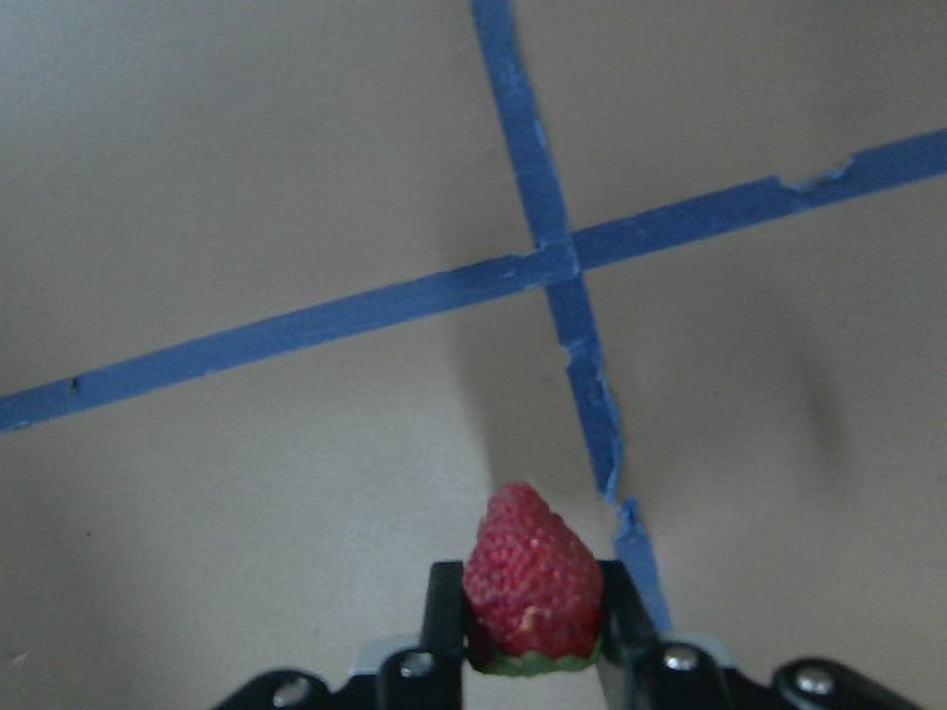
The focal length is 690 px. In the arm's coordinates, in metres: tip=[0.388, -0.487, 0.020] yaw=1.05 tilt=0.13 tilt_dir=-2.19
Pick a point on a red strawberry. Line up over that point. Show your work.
Red strawberry: at (533, 586)
Going straight down, the gripper lands at: (527, 604)
Error right in the picture ~ 0.002 m
Error up in the picture ~ 0.014 m
Picture right, in the arm's axes = (cos(yaw), sin(yaw)) = (cos(1.05), sin(1.05)) = (0.498, 0.867)
Picture up, in the arm's axes = (-sin(yaw), cos(yaw)) = (-0.867, 0.498)
Move = error right * picture right + error up * picture up = 0.002 * (0.498, 0.867) + 0.014 * (-0.867, 0.498) = (-0.011, 0.009) m
New position = tip + move = (0.388, -0.487) + (-0.011, 0.009) = (0.377, -0.478) m
Distance to move = sqrt((-0.011)**2 + 0.009**2) = 0.014 m
Lined up already (within 0.02 m)? 0.014 < 0.02, so yes
